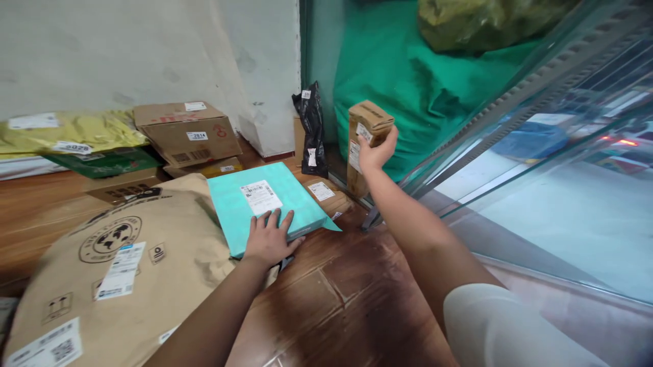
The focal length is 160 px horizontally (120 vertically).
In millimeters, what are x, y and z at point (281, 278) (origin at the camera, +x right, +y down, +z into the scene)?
(-147, 437, 549)

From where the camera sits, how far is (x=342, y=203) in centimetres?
64.6

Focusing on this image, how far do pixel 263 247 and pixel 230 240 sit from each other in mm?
89

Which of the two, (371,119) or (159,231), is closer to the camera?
(371,119)

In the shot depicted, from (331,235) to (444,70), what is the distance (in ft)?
2.454

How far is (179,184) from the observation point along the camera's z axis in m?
0.616

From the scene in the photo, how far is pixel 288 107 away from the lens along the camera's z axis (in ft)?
2.753

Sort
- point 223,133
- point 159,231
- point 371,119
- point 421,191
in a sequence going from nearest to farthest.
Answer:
point 371,119
point 159,231
point 421,191
point 223,133

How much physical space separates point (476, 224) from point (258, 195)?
3.556ft

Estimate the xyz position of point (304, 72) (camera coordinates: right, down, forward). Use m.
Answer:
(-0.090, -0.652, 0.714)

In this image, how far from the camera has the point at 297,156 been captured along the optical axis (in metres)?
0.975

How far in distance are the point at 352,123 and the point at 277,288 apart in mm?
696

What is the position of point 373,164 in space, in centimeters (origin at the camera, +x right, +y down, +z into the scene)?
(10.3, -5.1, 33.3)

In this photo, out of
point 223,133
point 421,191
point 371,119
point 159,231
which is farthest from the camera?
point 223,133

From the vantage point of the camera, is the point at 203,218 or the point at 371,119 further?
the point at 203,218

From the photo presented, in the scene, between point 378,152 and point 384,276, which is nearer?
point 378,152

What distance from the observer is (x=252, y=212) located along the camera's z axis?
0.403 meters

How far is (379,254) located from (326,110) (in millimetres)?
889

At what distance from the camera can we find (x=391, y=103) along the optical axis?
526mm

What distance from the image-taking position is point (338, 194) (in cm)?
66.7

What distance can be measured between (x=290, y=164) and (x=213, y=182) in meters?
0.599

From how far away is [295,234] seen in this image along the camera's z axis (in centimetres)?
41.0

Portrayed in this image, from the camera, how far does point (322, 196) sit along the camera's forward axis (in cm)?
65.9
